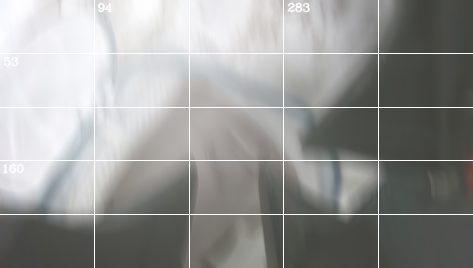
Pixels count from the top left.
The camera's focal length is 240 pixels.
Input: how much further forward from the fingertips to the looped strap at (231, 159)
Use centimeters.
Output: 4.7 centimetres.
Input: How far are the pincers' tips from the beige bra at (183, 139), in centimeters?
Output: 8.8 centimetres.
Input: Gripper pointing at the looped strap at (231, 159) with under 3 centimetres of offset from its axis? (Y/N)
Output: N.
